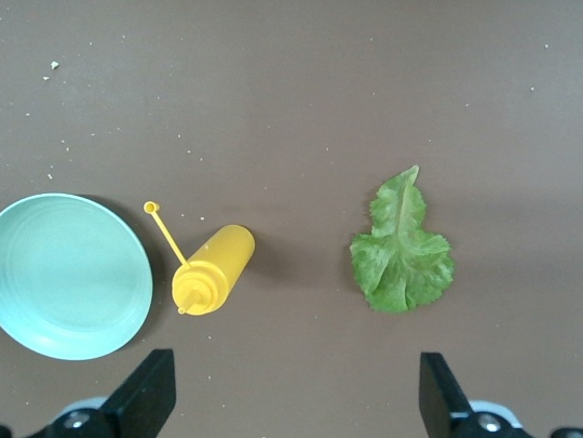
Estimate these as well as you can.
The horizontal direction the plate at <68, 282> must move in the image to reach the green lettuce leaf at <402, 262> is right.
For the yellow squeeze bottle at <204, 278> to get to the plate at <68, 282>, it must be dragged across the image to the left.
